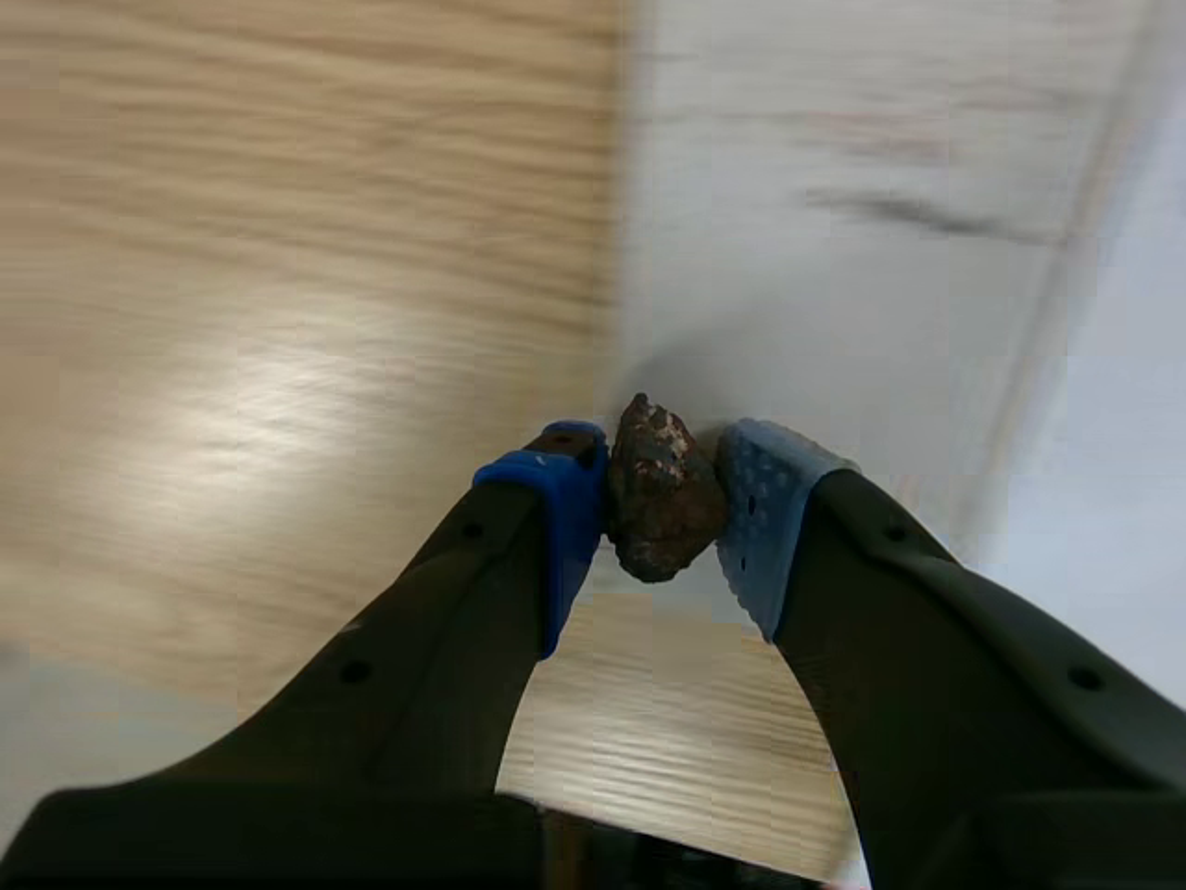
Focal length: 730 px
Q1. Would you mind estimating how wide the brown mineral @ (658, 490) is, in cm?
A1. 2.0 cm

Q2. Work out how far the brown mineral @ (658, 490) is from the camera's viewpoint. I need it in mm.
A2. 126 mm

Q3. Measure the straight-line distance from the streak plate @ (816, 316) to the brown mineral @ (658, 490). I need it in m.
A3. 0.040 m

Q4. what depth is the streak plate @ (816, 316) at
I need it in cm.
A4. 10.5 cm

